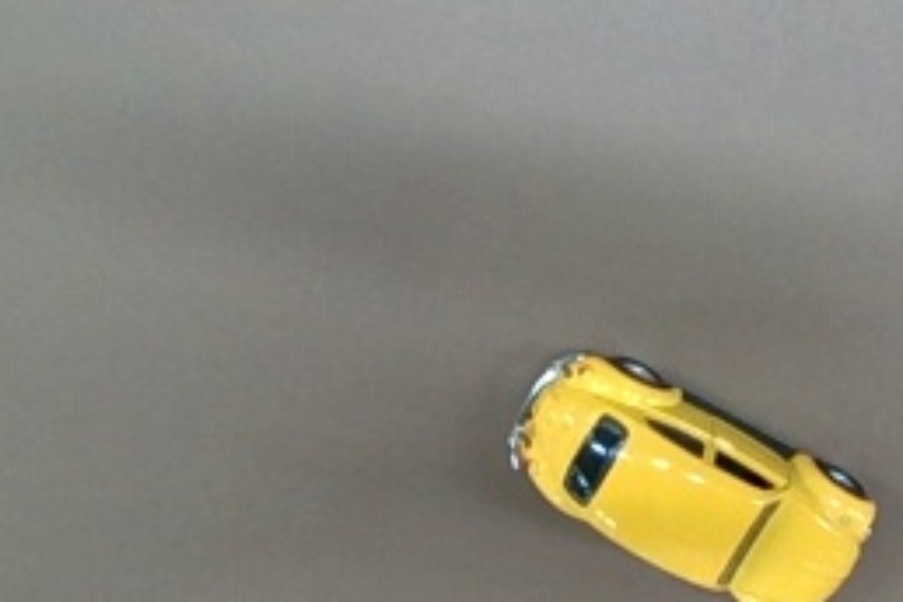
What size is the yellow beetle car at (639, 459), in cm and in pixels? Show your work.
Actual size ≈ 10.7 cm
Endpoints: (525, 399), (850, 570)
Size in pixels = √((850 − 525)² + (570 − 399)²) = 367 px
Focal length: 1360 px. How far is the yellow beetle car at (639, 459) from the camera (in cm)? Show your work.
Distance = focal length × actual size ÷ size in pixels = 1360 × 10.7 ÷ 367 = 39.7 cm
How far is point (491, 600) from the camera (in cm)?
42.3
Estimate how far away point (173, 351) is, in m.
0.404
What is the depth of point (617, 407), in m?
0.381
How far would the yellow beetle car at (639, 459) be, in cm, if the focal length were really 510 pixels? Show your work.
Distance = focal length × actual size ÷ size in pixels = 510 × 10.7 ÷ 367 = 14.9 cm
